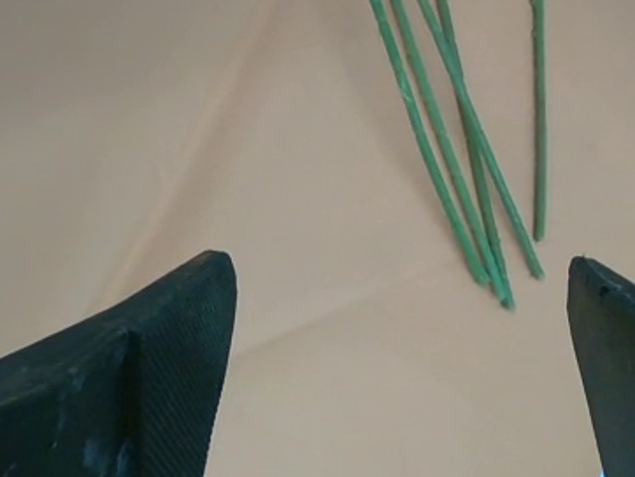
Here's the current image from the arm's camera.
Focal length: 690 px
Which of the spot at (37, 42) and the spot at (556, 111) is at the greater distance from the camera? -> the spot at (556, 111)
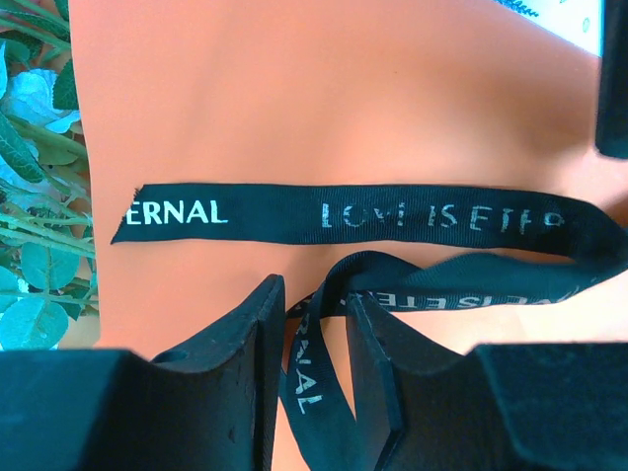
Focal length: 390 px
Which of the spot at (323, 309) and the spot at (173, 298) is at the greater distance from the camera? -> the spot at (173, 298)
